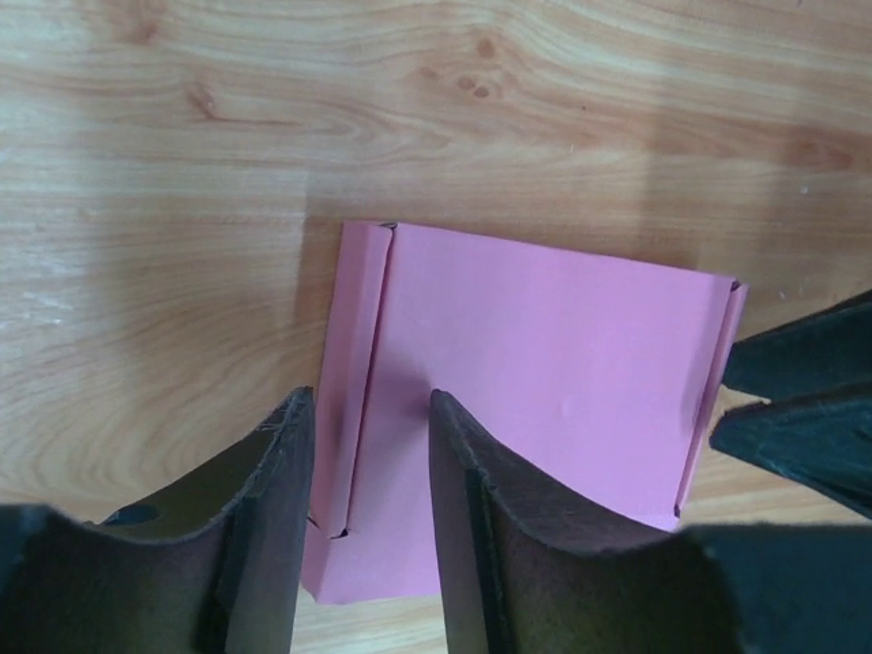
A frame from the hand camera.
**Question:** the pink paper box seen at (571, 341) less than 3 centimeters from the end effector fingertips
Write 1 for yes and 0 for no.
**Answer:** 0

